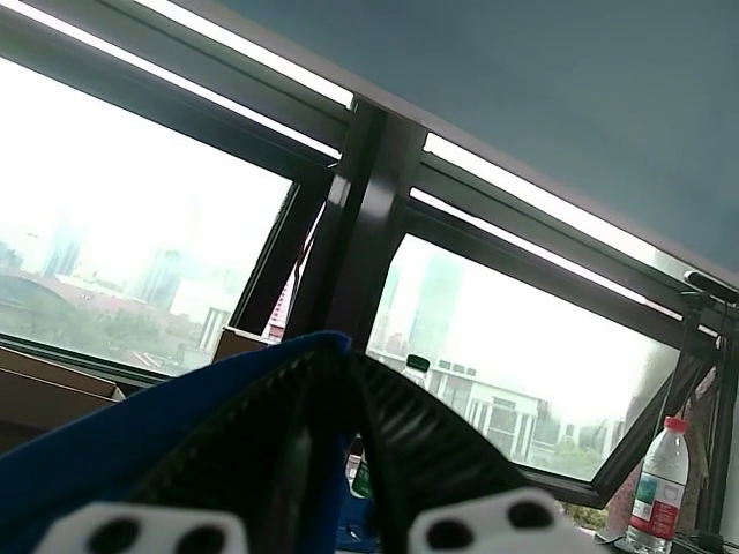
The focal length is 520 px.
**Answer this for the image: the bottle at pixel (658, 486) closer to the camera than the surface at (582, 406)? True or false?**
True.

